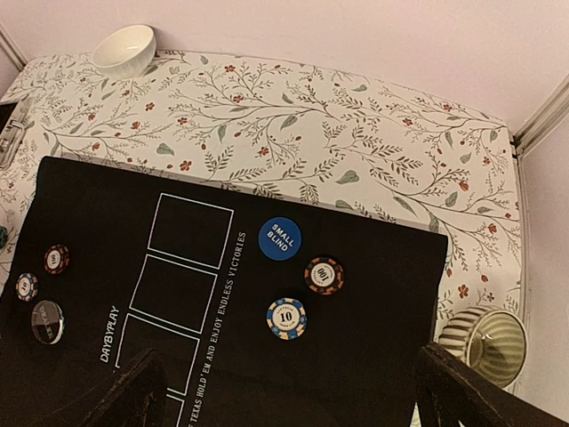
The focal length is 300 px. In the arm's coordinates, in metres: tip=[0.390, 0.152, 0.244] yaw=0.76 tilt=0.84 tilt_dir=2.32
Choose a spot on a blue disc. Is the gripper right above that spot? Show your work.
Blue disc: at (279, 235)
Spot straight below the gripper: (289, 343)
Error right in the image ≈ -0.008 m
Error up in the image ≈ 0.121 m
Image right, in the arm's axes = (cos(yaw), sin(yaw)) = (cos(0.76), sin(0.76)) = (0.725, 0.689)
Image up, in the arm's axes = (-sin(yaw), cos(yaw)) = (-0.689, 0.725)
Move = error right · image right + error up · image up = -0.008 · (0.725, 0.689) + 0.121 · (-0.689, 0.725) = (-0.089, 0.082) m
Target = tip + move = (0.390, 0.152) + (-0.089, 0.082) = (0.301, 0.234) m
Length of the move = √((-0.089)² + 0.082²) = 0.121 m
Lined up (within 0.02 m)? 0.121 ≥ 0.02, so no
